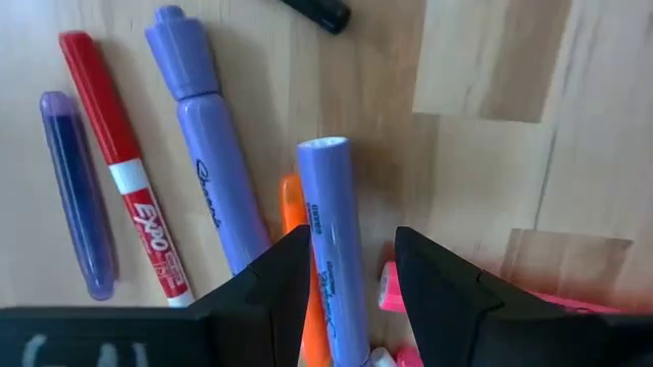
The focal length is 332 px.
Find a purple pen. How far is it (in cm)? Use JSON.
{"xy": [73, 194], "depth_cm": 13.0}
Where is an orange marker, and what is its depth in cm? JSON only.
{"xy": [293, 204], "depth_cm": 12.4}
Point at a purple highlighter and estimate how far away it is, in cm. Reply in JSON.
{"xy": [337, 243], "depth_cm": 11.5}
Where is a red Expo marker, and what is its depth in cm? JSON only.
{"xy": [123, 179], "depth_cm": 12.6}
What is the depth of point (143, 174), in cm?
12.9
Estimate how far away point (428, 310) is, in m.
0.081
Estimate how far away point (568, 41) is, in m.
0.105
